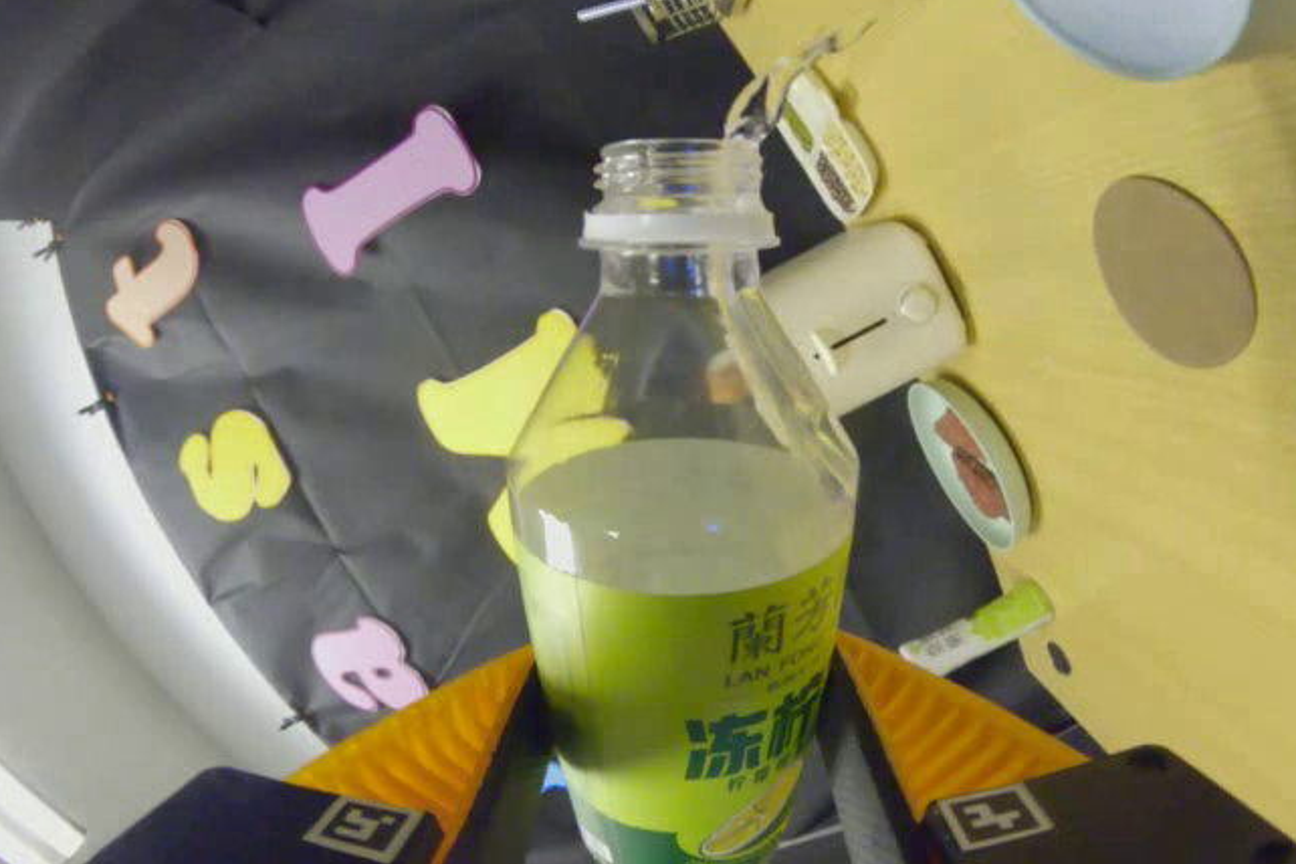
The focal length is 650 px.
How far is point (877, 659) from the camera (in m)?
0.121
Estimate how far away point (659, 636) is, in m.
0.095
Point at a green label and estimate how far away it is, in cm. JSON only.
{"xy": [681, 673], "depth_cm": 9.7}
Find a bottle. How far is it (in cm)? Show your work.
Pixel: (681, 467)
Opposite edges: (511, 514), (852, 514)
Size in the image = 852 - 511 = 341 px
True size ≈ 5.6 cm
Depth = focal length * true size / size in the image = 650 * 5.6 / 341 = 10.7 cm
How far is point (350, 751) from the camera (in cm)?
8.3
